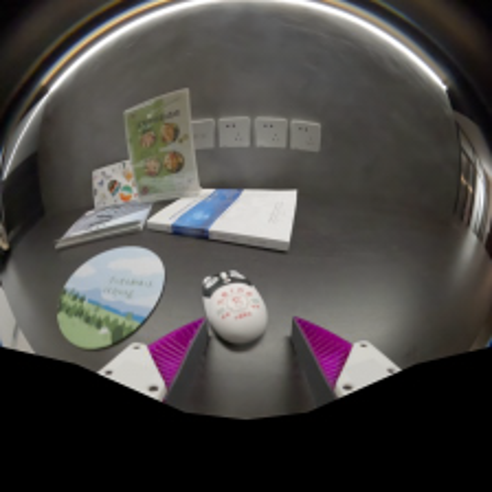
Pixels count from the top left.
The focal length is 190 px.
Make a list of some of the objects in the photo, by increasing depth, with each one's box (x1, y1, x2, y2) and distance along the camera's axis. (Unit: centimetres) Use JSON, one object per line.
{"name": "white computer mouse", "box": [202, 270, 268, 345], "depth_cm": 17.9}
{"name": "round landscape mouse pad", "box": [57, 246, 165, 349], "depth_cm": 21.3}
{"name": "white and blue book", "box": [147, 189, 297, 250], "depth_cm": 38.5}
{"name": "gray book", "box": [55, 202, 152, 248], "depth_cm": 42.2}
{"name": "green menu sign", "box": [125, 88, 200, 202], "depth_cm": 43.9}
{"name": "white wall socket", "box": [290, 121, 321, 152], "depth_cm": 47.1}
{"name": "white wall socket", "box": [191, 119, 215, 149], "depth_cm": 47.5}
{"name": "white wall socket", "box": [255, 116, 288, 147], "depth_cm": 47.5}
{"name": "white wall socket", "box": [220, 116, 250, 147], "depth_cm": 47.9}
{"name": "white patterned card", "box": [92, 160, 138, 209], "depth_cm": 51.9}

